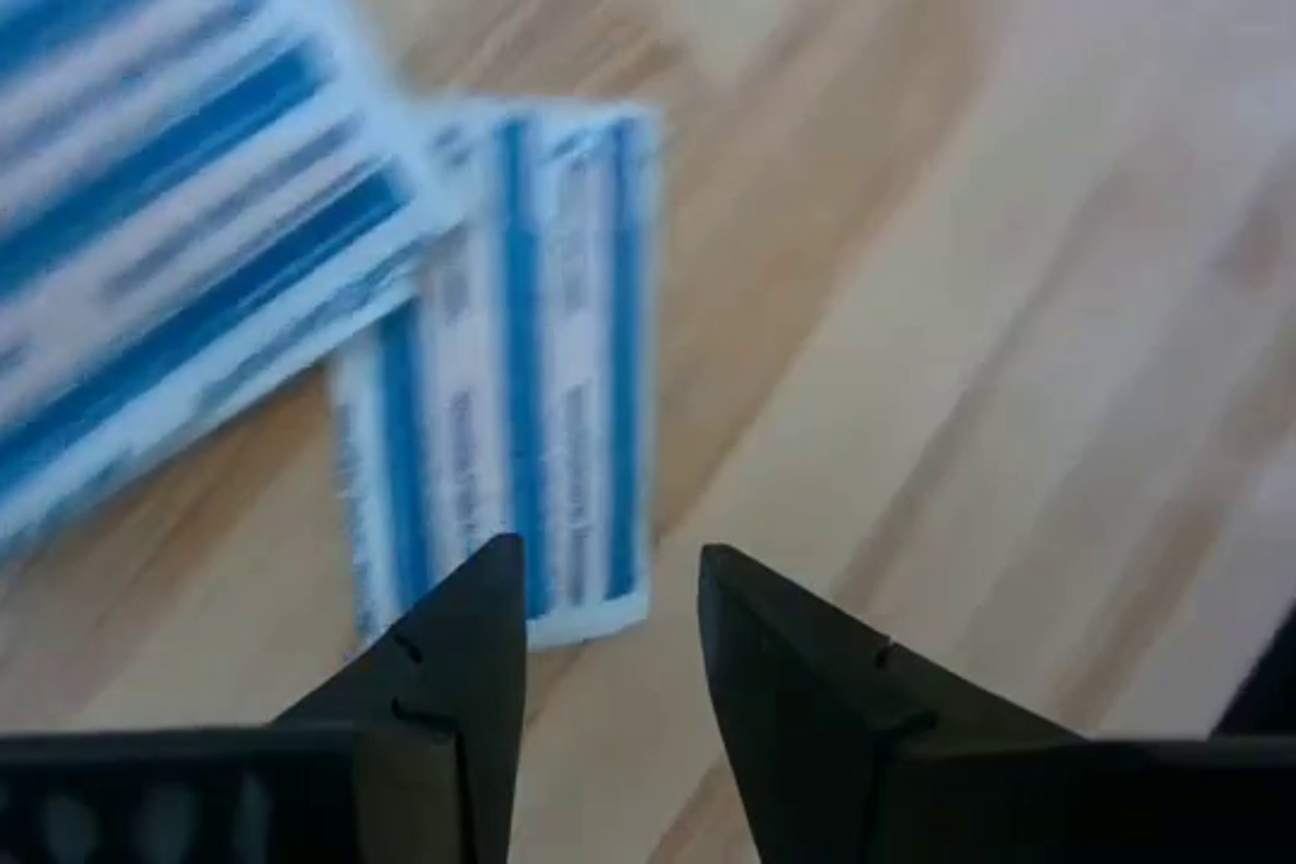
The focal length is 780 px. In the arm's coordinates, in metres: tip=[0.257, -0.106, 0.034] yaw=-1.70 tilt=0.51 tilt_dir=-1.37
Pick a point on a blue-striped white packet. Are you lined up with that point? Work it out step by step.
Blue-striped white packet: at (493, 382)
Where the gripper would land: (542, 527)
Error right in the picture: about -0.009 m
Error up in the picture: about 0.025 m
Picture right, in the arm's axes = (cos(yaw), sin(yaw)) = (cos(-1.70), sin(-1.70)) = (-0.129, -0.992)
Picture up, in the arm's axes = (-sin(yaw), cos(yaw)) = (0.992, -0.129)
Move = error right * picture right + error up * picture up = -0.009 * (-0.129, -0.992) + 0.025 * (0.992, -0.129) = (0.026, 0.006) m
New position = tip + move = (0.257, -0.106) + (0.026, 0.006) = (0.283, -0.100) m
Length of the move = sqrt(0.026^2 + 0.006^2) = 0.027 m
Lined up (within 0.02 m)? 0.027 >= 0.02, so no
